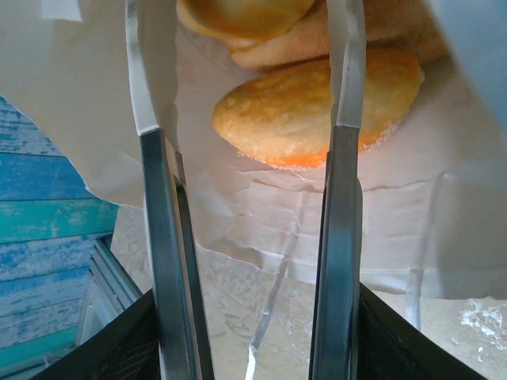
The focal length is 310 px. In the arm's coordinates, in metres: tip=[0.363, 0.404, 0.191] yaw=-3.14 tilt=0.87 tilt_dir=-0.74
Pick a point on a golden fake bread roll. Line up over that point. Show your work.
Golden fake bread roll: pixel (275, 116)
Where the gripper would land: (258, 293)
Offset right in the image ≈ -0.032 m (as if seen from straight overhead; perspective puts the point's pixel right of the landing spot)
Offset up in the image ≈ 0.073 m
Image right, in the arm's axes = (cos(yaw), sin(yaw)) = (cos(-3.14), sin(-3.14)) = (-1.000, -0.002)
Image up, in the arm's axes = (-sin(yaw), cos(yaw)) = (0.002, -1.000)
Move = offset right * image right + offset up * image up = -0.032 * (-1.000, -0.002) + 0.073 * (0.002, -1.000) = (0.032, -0.073) m
Goal = tip + move = (0.363, 0.404) + (0.032, -0.073) = (0.395, 0.331) m
Length of the move = sqrt(0.032^2 + (-0.073)^2) = 0.080 m
Lined up before moving (within 0.02 m)? 0.080 >= 0.02, so no
